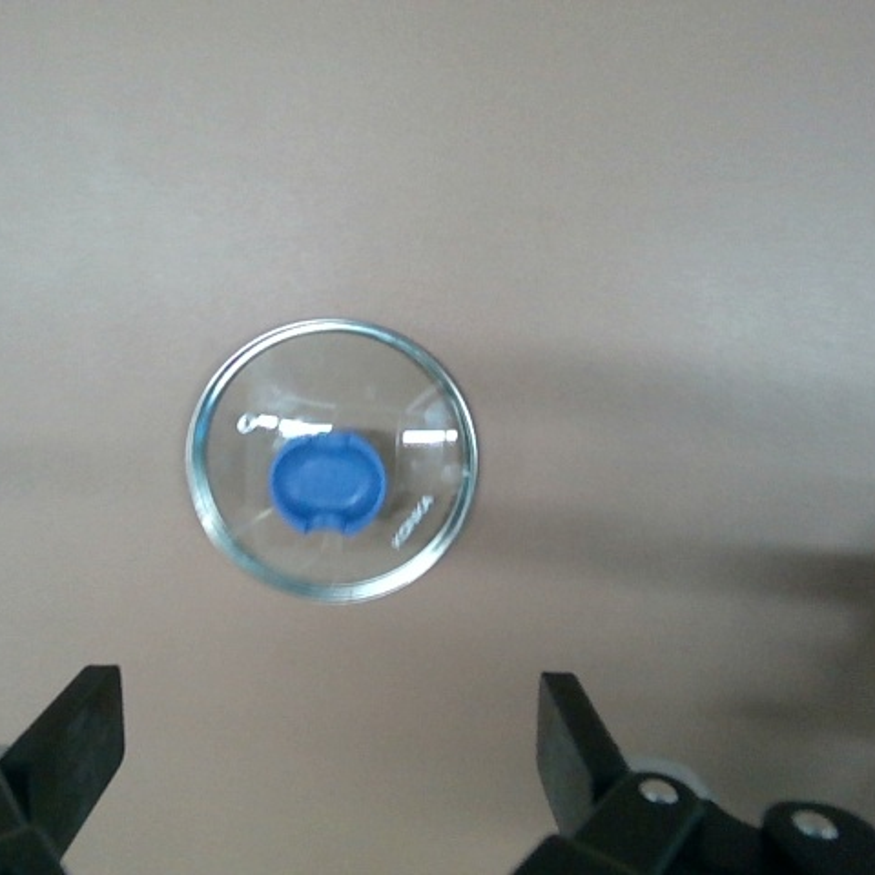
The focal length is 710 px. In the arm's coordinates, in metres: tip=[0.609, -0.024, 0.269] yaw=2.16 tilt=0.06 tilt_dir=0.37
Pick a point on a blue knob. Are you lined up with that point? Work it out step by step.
Blue knob: at (327, 478)
Spot straight below the gripper: (361, 505)
Offset right in the picture ≈ -0.018 m
Offset up in the picture ≈ 0.014 m
Picture right, in the arm's axes = (cos(yaw), sin(yaw)) = (cos(2.16), sin(2.16)) = (-0.556, 0.831)
Picture up, in the arm's axes = (-sin(yaw), cos(yaw)) = (-0.831, -0.556)
Move = offset right * picture right + offset up * picture up = -0.018 * (-0.556, 0.831) + 0.014 * (-0.831, -0.556) = (-0.002, -0.023) m
New position = tip + move = (0.609, -0.024) + (-0.002, -0.023) = (0.607, -0.047) m
Distance to move = sqrt((-0.002)^2 + (-0.023)^2) = 0.023 m
Lined up (within 0.02 m)? 0.023 >= 0.02, so no
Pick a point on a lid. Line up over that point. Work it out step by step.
Lid: at (330, 438)
Spot straight below the gripper: (361, 505)
Offset right in the picture ≈ -0.016 m
Offset up in the picture ≈ 0.036 m
Picture right, in the arm's axes = (cos(yaw), sin(yaw)) = (cos(2.16), sin(2.16)) = (-0.556, 0.831)
Picture up, in the arm's axes = (-sin(yaw), cos(yaw)) = (-0.831, -0.556)
Move = offset right * picture right + offset up * picture up = -0.016 * (-0.556, 0.831) + 0.036 * (-0.831, -0.556) = (-0.021, -0.033) m
New position = tip + move = (0.609, -0.024) + (-0.021, -0.033) = (0.588, -0.057) m
Distance to move = sqrt((-0.021)^2 + (-0.033)^2) = 0.039 m
Already lined up (within 0.02 m)? 0.039 >= 0.02, so no
